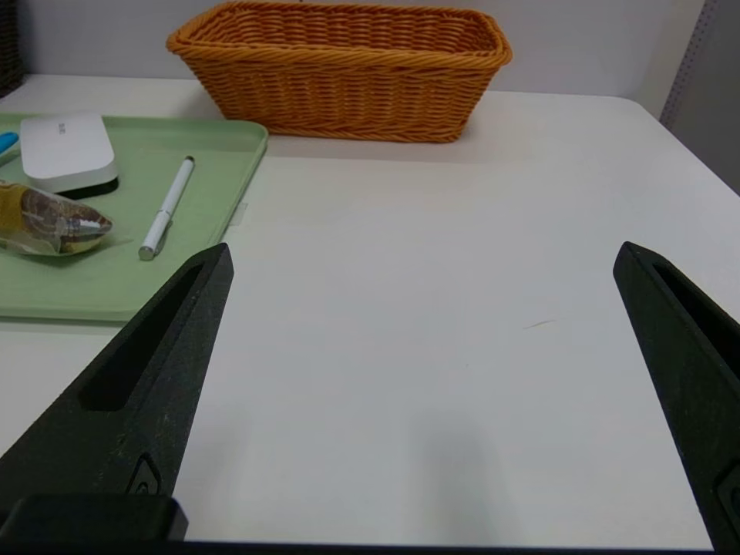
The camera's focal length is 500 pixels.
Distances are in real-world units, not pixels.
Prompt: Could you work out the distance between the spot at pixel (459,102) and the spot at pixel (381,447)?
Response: About 31.8 centimetres.

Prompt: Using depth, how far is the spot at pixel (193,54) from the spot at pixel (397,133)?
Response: About 18.3 centimetres.

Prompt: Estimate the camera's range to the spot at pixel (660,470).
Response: About 21.2 centimetres.

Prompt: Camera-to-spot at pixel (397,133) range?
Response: About 46.4 centimetres.

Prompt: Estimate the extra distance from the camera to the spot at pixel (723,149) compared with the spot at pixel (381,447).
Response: About 48.2 centimetres.

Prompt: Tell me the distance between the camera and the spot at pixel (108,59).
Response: About 60.7 centimetres.

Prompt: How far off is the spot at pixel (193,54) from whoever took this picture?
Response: About 40.2 centimetres.

